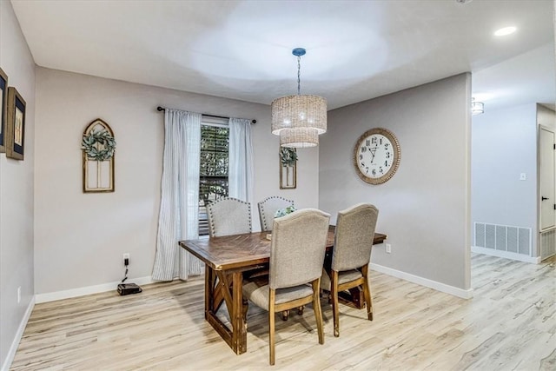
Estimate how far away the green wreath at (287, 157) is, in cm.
503.5
